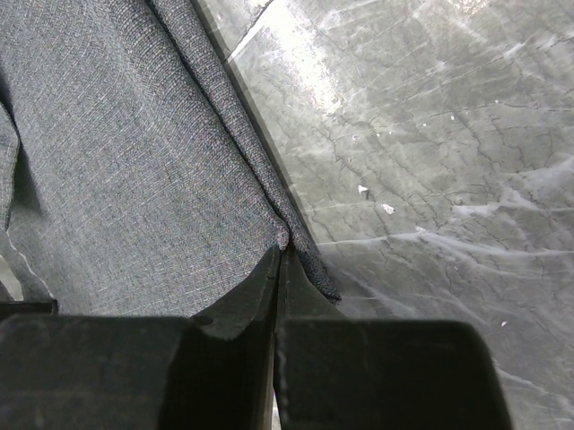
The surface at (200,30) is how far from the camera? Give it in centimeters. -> 13.1
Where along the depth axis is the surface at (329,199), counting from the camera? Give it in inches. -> 5.3
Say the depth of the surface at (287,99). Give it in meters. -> 0.128
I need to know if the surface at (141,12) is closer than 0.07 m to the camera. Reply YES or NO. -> NO.
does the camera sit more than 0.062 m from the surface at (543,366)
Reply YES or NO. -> YES.
